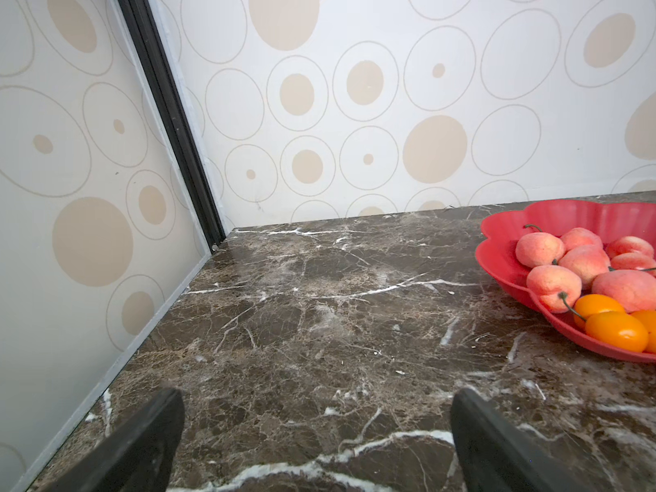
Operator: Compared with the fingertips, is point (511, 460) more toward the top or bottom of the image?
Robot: bottom
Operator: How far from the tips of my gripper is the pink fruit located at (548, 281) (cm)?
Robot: 26.7
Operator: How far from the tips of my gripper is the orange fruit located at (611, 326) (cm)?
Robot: 24.5
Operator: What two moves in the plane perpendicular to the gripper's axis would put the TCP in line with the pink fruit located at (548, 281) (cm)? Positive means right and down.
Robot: [21.4, 5.4]
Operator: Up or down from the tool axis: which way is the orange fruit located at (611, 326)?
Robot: down
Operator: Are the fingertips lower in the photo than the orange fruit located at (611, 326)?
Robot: yes
